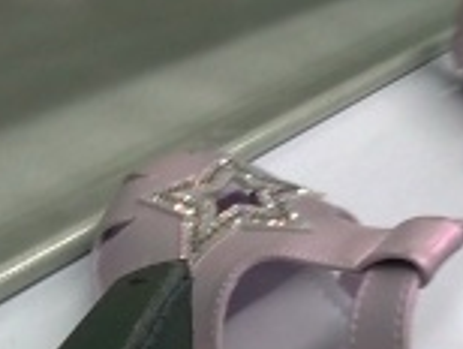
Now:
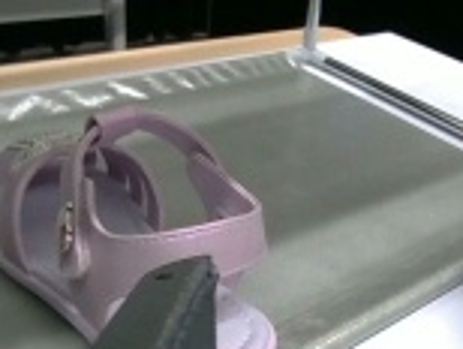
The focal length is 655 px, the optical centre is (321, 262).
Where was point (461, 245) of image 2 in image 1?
[408, 39]
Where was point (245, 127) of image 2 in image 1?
out of view
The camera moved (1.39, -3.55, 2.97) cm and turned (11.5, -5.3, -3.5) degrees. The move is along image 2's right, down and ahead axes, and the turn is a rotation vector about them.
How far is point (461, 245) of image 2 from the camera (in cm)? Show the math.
Same point in image 1: (408, 39)
Lens distortion: small
With the camera's turn undone = (408, 39) rotated by (-11.5, 5.3, 3.5) degrees = (475, 183)
Disparity in y = 183 - 245 = -62 px
Pixels from centre = 183 - 262 = -79 px
Depth = (focal length * move down - pixels from centre * move ahead) / disparity = (655 * (-3.55) - (-79) * 2.97) / (-62) = (-2325.25 - (-234.63)) / (-62) = -2090.62 / (-62) = 33.7 cm
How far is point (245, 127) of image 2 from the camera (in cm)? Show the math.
Same point in image 1: out of view, so can't triangulate
Depth by eye ≈ 40.6 cm
